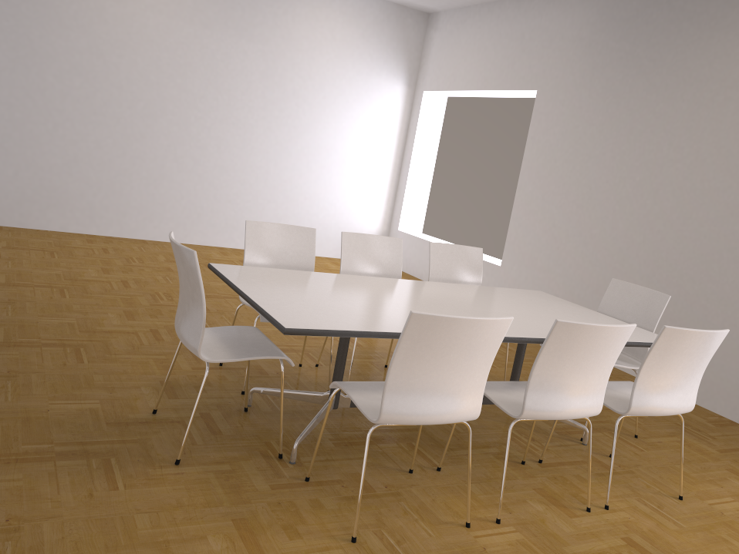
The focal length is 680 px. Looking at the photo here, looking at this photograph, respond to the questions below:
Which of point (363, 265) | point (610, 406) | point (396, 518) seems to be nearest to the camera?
point (396, 518)

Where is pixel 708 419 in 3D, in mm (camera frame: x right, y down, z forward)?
(2486, 1046, 5025)

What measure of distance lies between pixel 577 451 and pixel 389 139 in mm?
6284

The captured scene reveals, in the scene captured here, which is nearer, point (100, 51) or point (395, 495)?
point (395, 495)

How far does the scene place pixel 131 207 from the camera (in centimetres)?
809

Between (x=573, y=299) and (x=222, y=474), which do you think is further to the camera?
(x=573, y=299)

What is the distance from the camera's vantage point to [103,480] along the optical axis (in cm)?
274

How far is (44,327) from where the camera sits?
14.5 feet

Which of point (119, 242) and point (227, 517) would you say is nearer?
point (227, 517)

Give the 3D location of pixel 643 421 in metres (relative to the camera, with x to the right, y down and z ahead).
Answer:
(1.88, 0.99, 4.70)

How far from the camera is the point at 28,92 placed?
733 cm

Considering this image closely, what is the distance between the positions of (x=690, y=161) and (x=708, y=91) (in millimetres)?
569

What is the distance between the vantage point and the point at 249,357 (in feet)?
9.99

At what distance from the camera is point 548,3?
7182 mm

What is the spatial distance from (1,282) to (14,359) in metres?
1.77

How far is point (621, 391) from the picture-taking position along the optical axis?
3.59 metres

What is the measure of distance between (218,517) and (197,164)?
20.8ft

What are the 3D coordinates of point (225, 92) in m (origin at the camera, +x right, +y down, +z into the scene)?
(-1.75, -2.24, 8.28)

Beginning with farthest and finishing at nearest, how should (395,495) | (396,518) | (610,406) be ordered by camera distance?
1. (610,406)
2. (395,495)
3. (396,518)

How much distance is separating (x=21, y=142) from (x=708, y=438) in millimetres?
7139

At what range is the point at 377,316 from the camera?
3.19m

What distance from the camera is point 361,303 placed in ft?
11.2

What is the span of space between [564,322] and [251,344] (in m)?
1.42
